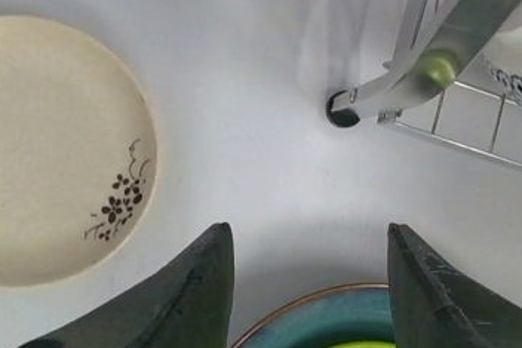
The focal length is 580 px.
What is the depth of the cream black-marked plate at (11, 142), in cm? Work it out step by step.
True size: about 15.0 cm
Edge pixels: (11, 17), (11, 285)
Size in pixels = 285 - 17 = 268 px
Distance from the camera = focal length * true size / size in pixels = 580 * 15.0 / 268 = 32.5 cm
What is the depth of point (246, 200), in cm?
36.1
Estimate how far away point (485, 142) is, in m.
0.390
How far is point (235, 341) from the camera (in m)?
0.359
